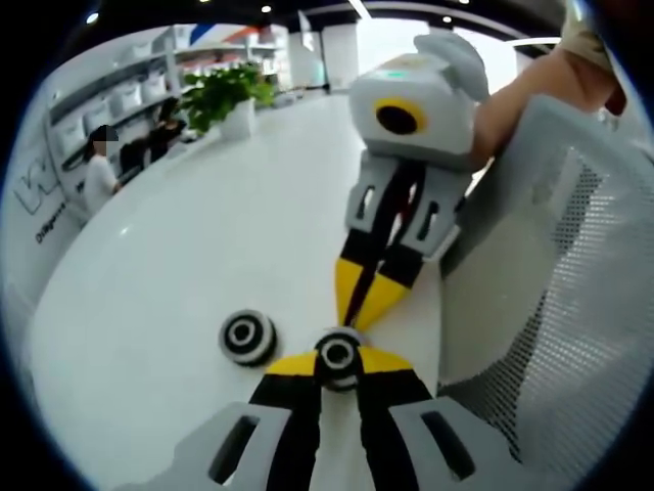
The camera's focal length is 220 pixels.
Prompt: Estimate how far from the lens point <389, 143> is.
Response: Point <389, 143> sits 0.120m from the camera.

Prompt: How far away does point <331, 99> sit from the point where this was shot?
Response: In this image, the depth of point <331, 99> is roughly 1.157m.

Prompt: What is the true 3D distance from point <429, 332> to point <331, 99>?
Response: In the real scene, point <429, 332> and point <331, 99> are separated by 1.459m, point to point.

